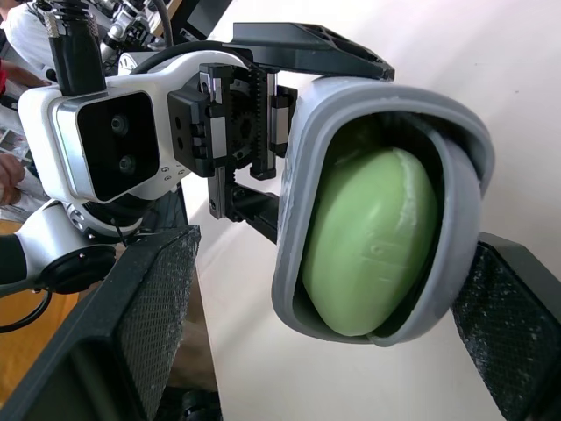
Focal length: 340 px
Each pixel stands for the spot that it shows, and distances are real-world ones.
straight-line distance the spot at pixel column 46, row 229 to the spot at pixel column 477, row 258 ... 32.0 centimeters
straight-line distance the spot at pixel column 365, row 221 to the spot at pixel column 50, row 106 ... 12.6 centimeters
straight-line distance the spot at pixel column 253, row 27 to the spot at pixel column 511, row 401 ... 13.3 centimeters
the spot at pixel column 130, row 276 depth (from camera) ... 6.5 centimeters
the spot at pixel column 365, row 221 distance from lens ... 6.5 centimeters
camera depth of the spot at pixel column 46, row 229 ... 28.3 centimeters
